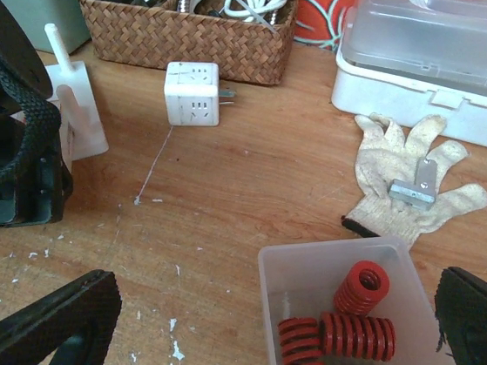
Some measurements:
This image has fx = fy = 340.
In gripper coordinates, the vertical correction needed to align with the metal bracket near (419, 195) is 108 millimetres down.
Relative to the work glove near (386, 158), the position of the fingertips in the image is lower.
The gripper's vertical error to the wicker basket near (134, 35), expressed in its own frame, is 31 millimetres up.
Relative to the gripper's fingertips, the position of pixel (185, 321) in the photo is lower.
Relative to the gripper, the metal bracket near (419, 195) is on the right.
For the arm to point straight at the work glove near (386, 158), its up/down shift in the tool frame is 96 millimetres down.
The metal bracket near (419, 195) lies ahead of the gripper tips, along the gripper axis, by 227 millimetres.
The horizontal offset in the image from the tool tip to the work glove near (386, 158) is 125 millimetres to the right.
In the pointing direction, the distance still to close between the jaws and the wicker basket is 379 millimetres.
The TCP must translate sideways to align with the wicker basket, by 184 millimetres to the left.
